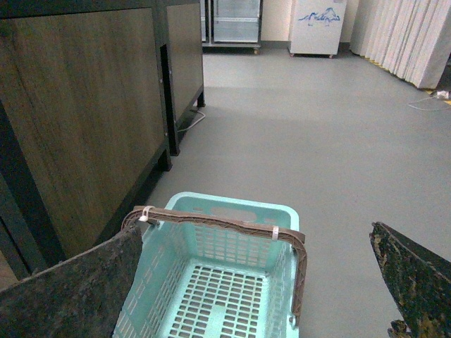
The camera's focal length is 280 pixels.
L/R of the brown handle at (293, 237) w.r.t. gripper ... Right.
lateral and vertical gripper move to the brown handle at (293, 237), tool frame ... 0.084 m to the right; 0.204 m down.
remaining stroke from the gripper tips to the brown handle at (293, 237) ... 0.211 m.
